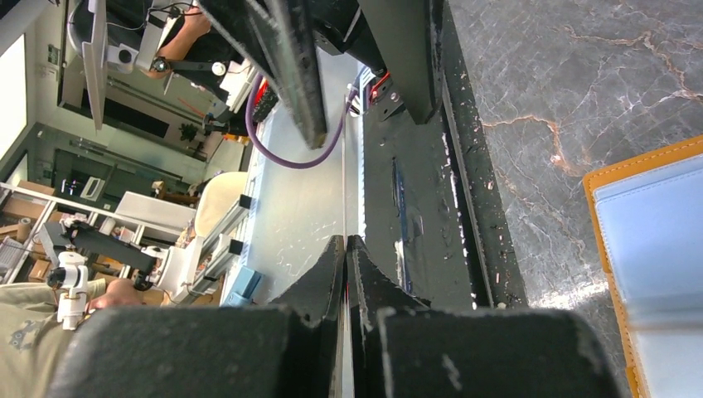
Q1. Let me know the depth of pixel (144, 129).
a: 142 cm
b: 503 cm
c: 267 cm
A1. b

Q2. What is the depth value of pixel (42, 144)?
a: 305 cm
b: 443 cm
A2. b

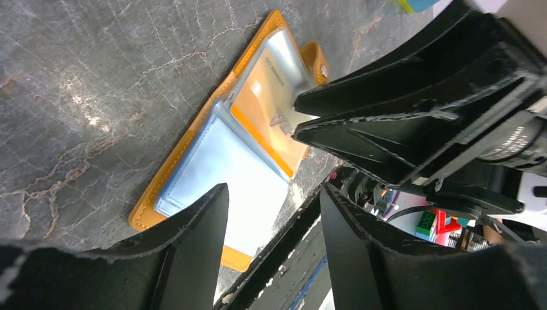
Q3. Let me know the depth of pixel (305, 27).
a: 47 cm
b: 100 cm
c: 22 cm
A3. c

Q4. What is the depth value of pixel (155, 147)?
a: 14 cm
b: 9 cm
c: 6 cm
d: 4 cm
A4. a

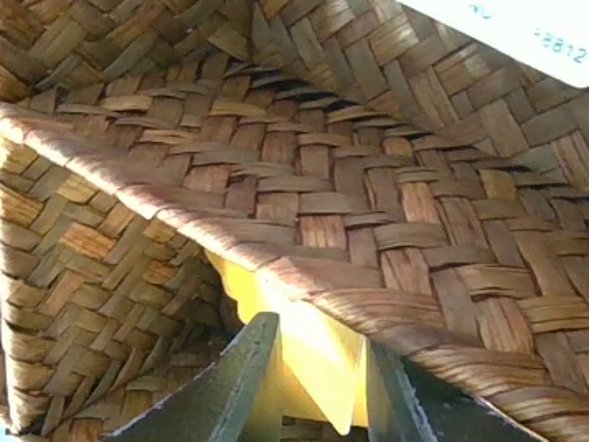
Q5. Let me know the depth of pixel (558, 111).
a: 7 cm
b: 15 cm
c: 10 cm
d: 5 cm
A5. b

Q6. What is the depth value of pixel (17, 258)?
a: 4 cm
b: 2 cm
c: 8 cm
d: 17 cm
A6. d

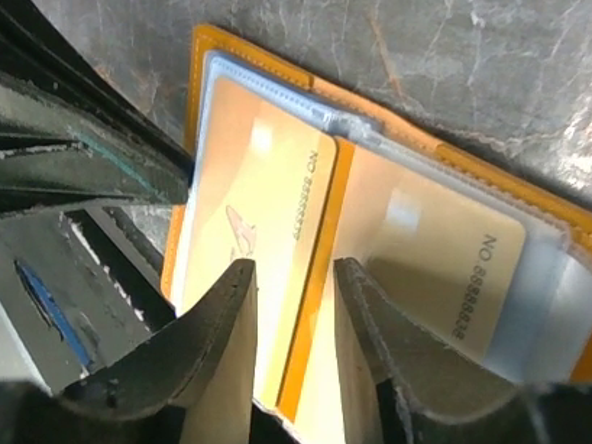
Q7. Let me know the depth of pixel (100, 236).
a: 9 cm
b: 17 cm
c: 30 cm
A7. c

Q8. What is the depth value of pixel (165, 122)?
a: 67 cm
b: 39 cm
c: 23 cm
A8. c

